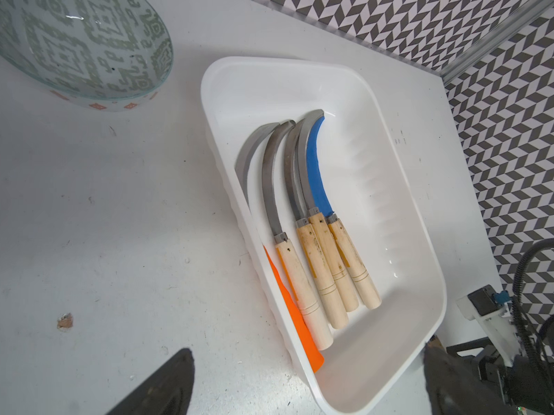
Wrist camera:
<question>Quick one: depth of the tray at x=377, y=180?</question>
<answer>Roughly 14.5 inches</answer>
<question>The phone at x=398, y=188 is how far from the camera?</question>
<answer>Phone not visible</answer>
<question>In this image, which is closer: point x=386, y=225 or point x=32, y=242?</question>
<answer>Point x=32, y=242</answer>
